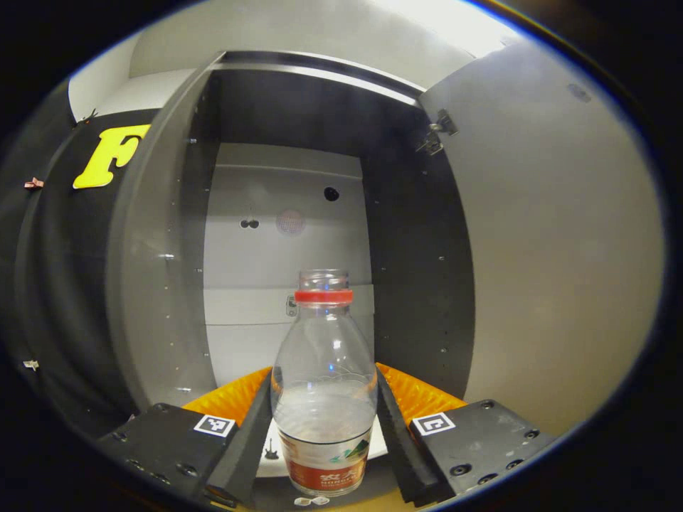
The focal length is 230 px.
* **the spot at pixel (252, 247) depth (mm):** 422
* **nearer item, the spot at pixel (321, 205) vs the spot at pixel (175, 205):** spot at pixel (175, 205)
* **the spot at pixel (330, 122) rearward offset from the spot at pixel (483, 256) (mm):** 130
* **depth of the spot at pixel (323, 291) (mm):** 100
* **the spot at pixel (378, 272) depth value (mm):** 499
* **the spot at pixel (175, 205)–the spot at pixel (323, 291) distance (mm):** 213
